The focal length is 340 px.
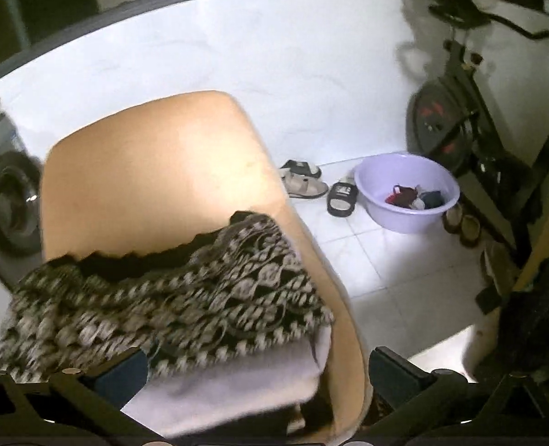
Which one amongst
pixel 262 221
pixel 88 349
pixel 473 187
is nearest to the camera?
pixel 88 349

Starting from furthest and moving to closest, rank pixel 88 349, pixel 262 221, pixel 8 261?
pixel 8 261 > pixel 262 221 > pixel 88 349

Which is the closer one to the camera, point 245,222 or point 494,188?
point 245,222

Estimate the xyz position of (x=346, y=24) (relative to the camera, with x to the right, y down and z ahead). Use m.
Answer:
(0.342, -0.947, 1.401)

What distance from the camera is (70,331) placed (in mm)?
380

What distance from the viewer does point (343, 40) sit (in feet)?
4.75

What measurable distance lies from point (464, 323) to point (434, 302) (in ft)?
0.46

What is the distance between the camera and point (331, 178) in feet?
5.74

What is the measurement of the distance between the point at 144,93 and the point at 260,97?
54.0cm

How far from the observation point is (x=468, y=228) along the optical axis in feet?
4.25

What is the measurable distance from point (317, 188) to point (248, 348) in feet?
4.37

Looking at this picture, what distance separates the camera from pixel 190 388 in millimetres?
368

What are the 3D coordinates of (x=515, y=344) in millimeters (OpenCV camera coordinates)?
(325, 146, 352)

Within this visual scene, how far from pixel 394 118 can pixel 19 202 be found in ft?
6.36

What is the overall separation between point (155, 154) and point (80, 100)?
1119 mm

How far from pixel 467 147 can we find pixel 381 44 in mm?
664

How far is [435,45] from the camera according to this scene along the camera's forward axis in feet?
4.94

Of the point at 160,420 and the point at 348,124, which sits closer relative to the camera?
the point at 160,420

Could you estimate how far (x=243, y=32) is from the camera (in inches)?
53.28

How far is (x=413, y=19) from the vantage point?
4.628 feet

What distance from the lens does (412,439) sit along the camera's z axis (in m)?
0.05

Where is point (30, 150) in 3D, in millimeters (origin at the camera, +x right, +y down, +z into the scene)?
(-1187, -403, 1355)

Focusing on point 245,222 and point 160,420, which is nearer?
point 160,420
